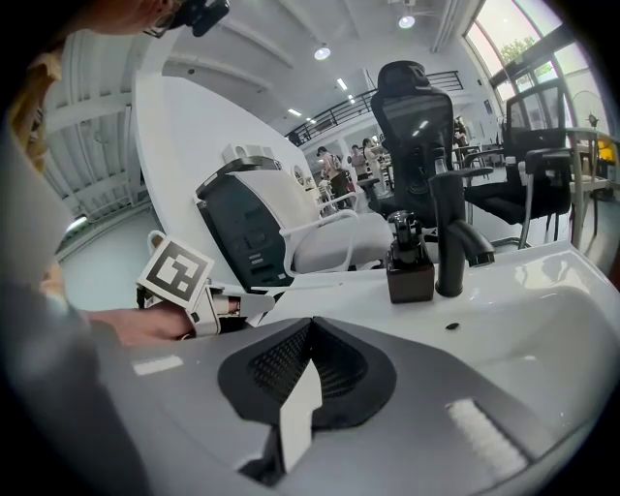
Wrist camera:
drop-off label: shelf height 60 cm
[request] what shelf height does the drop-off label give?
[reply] The label gives a shelf height of 60 cm.
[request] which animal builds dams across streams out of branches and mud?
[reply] The beaver
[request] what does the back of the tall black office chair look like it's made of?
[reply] Black mesh
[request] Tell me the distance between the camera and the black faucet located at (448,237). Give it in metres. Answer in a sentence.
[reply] Measured from the camera, the black faucet located at (448,237) is 0.148 metres away.
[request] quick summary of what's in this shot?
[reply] A fisheye view over a glossy white sink with a black faucet and a dark pump bottle, with office chairs and a few people in a large bright room behind.
